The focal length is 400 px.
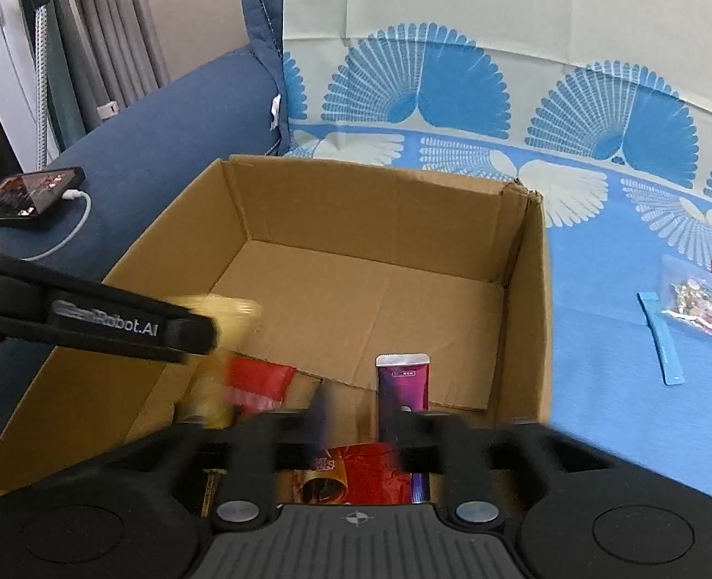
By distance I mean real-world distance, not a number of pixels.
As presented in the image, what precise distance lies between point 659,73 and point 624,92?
0.215 feet

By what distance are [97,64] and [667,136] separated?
3.487 ft

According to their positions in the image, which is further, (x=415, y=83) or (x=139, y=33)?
(x=139, y=33)

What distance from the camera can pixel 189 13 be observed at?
73.3 cm

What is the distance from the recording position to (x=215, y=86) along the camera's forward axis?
1.597ft

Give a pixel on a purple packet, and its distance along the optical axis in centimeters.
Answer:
(402,391), 28.0 centimeters

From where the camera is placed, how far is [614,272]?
1.237 feet

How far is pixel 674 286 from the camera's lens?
349 millimetres

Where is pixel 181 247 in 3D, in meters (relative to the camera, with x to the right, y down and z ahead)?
(-0.149, -0.036, 0.323)

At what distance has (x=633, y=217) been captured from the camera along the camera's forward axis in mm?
427

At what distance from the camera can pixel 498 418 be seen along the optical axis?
251 millimetres

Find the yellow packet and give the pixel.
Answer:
(226, 314)

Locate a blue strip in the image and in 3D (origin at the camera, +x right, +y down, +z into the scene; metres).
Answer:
(660,338), at (0.294, 0.046, 0.310)

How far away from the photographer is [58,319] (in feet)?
0.274

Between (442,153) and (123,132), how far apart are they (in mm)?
421

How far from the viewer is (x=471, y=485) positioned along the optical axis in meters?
0.062

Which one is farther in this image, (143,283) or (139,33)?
(139,33)

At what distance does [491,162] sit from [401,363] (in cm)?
35.5

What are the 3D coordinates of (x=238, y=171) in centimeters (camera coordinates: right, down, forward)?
(-10.9, -11.0, 35.6)

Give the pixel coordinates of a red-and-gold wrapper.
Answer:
(358, 471)

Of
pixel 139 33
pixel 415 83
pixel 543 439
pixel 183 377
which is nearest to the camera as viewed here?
pixel 543 439
